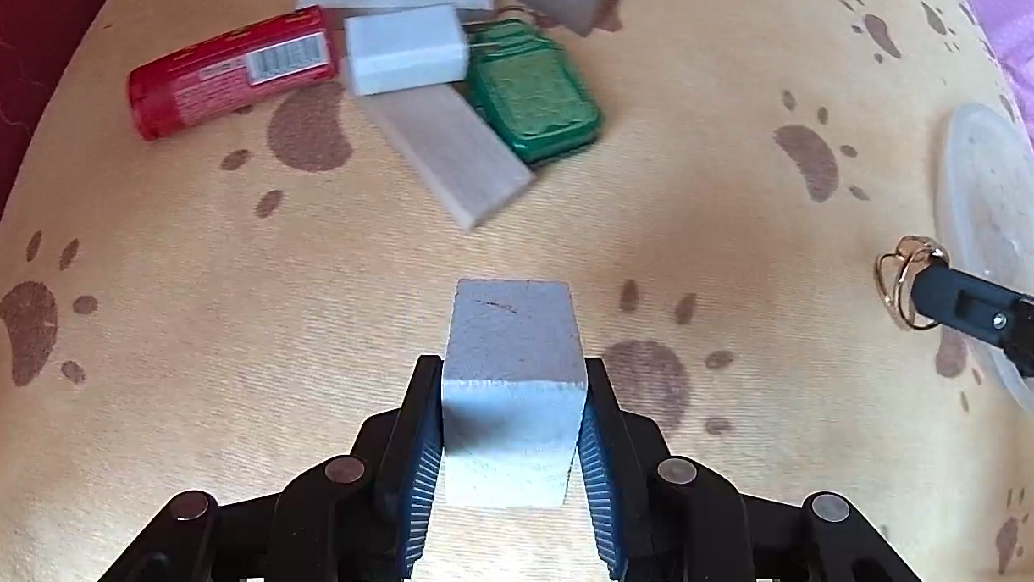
**Question:** Is the white block near [512, 381] less than 60 millimetres wide?
**Answer:** yes

**Question:** Toward which side of the frame must the white block near [512, 381] be moved to get to the paw-print yellow cloth near [197, 309]? Say left or right.
**Answer:** left

**Question:** Which way, closer to the camera or farther from it, must the paw-print yellow cloth near [197, 309] be carried to arrive at the white block near [512, 381]?
**Answer:** closer

